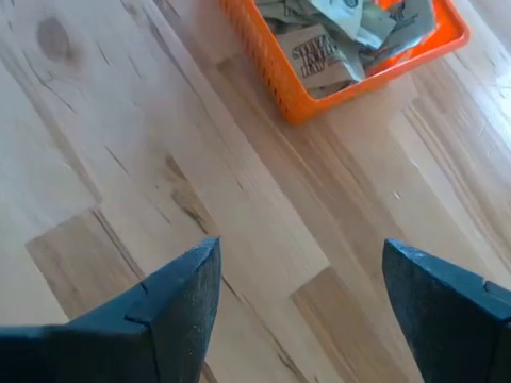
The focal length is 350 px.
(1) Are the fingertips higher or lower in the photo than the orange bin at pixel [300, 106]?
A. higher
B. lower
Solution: B
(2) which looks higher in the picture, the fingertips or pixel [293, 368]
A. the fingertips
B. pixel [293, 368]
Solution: A
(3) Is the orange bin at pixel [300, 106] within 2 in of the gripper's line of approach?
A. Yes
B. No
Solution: A
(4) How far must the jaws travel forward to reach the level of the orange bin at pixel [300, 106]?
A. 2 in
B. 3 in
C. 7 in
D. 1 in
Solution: B
